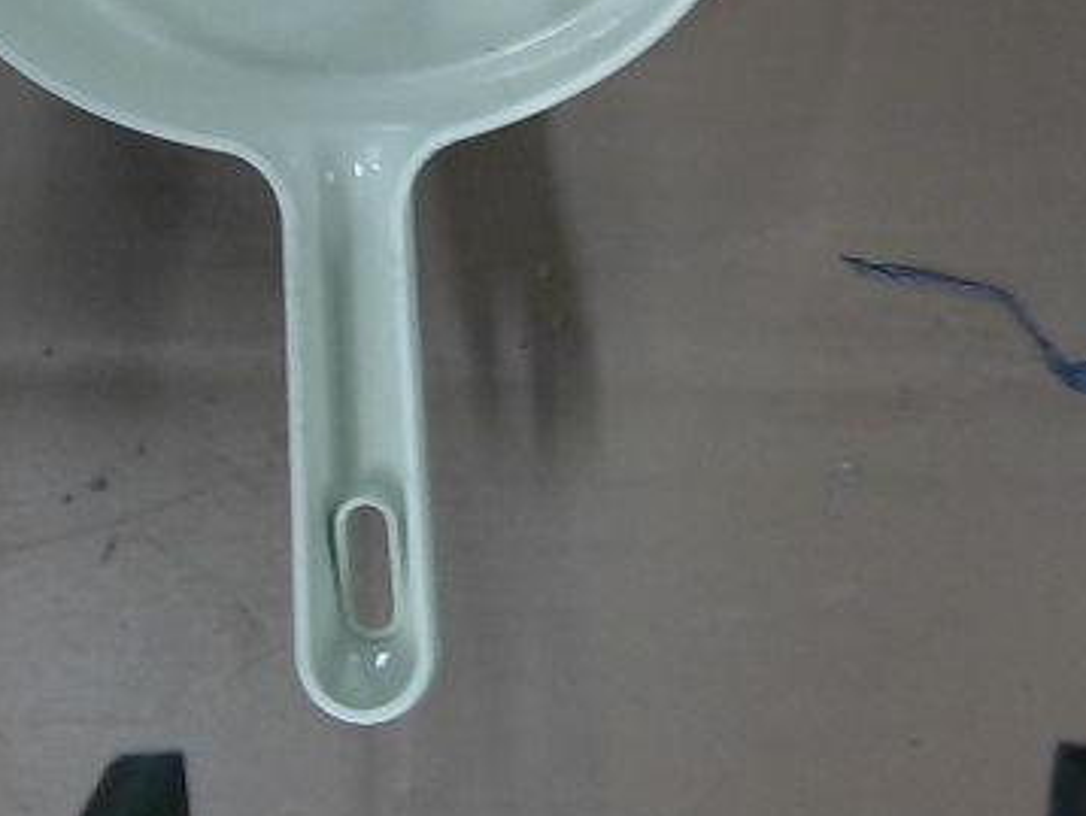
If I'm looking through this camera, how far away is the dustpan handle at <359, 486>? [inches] ~12.6 inches
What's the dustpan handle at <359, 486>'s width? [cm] ~3.0 centimetres
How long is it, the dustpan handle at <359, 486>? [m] ~0.129 metres
